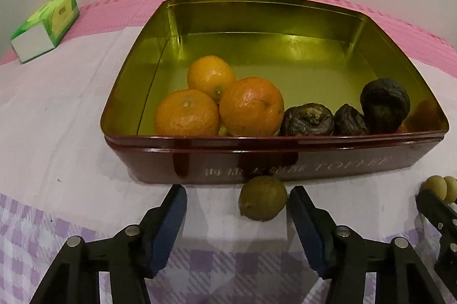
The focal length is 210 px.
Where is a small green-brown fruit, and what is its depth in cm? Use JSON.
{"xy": [263, 198], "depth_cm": 10.4}
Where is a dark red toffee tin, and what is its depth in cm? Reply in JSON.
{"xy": [305, 165], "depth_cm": 11.1}
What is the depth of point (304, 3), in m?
0.191
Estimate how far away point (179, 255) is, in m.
0.103
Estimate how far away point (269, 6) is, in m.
0.197
